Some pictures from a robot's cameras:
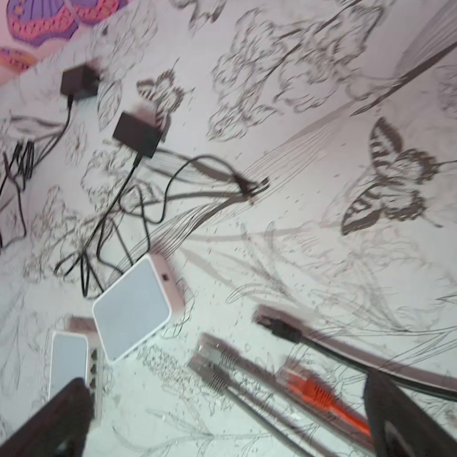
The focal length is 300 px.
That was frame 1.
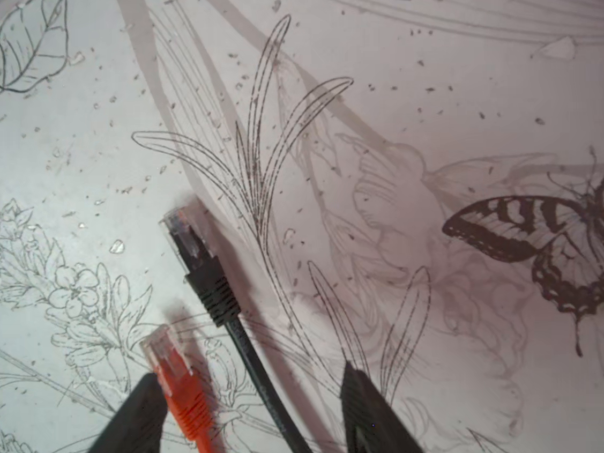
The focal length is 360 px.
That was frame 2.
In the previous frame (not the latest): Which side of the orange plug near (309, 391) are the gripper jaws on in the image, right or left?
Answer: left
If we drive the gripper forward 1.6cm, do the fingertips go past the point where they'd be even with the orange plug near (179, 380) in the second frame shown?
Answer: No.
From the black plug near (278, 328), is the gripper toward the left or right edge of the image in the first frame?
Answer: left
